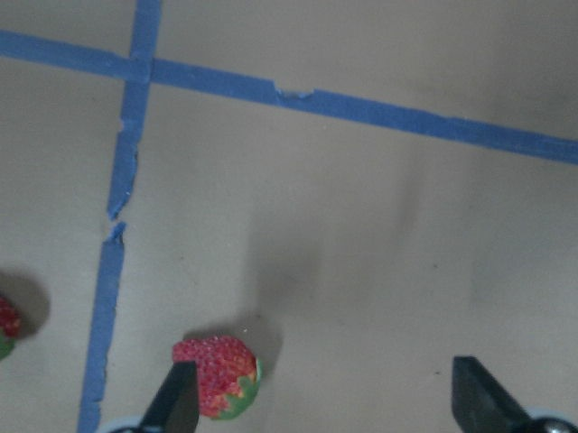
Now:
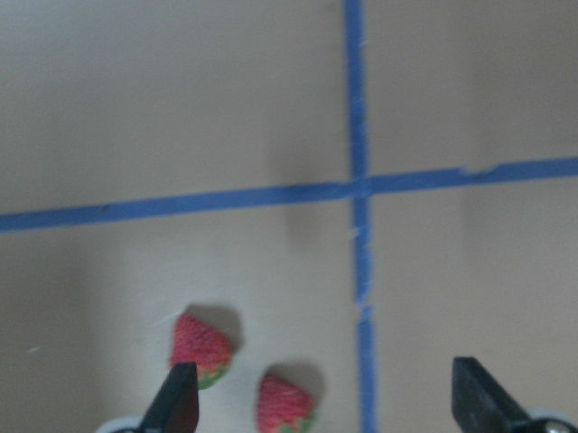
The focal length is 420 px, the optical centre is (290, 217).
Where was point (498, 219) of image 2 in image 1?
[302, 157]
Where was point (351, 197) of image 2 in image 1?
[126, 77]
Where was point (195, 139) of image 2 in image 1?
out of view
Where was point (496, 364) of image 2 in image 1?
[260, 328]
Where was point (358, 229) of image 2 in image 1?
[126, 122]
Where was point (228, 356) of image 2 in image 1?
out of view
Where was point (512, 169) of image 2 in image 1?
[332, 99]
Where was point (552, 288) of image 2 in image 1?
[344, 255]
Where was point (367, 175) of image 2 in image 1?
[151, 55]
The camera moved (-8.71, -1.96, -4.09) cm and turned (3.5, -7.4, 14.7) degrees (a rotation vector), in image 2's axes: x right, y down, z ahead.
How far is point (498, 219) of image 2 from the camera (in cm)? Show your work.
In image 1: (302, 157)
Lens distortion: small
Corrected for the turn = (302, 157) rotated by (-3.5, 7.4, -14.7) degrees = (343, 174)
Shift in x = 343 - 498 = -155 px
Pixels from centre = 343 - 290 = 53 px
Depth = (focal length × move right - pixels from centre × move ahead) / shift = (420 × (-8.71) - 53 × (-4.09)) / (-155) = (-3658.2 - (-216.77)) / (-155) = -3441.43 / (-155) = 22.2 cm
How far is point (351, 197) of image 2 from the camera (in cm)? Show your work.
In image 1: (126, 77)
Lens distortion: small
Corrected for the turn = (126, 77) rotated by (-3.5, 7.4, -14.7) degrees = (163, 147)
Shift in x = 163 - 351 = -188 px
Pixels from centre = 163 - 290 = -127 px
Depth = (focal length × move right - pixels from centre × move ahead) / shift = (420 × (-8.71) - (-127) × (-4.09)) / (-188) = (-3658.2 - 519.43) / (-188) = -4177.63 / (-188) = 22.2 cm
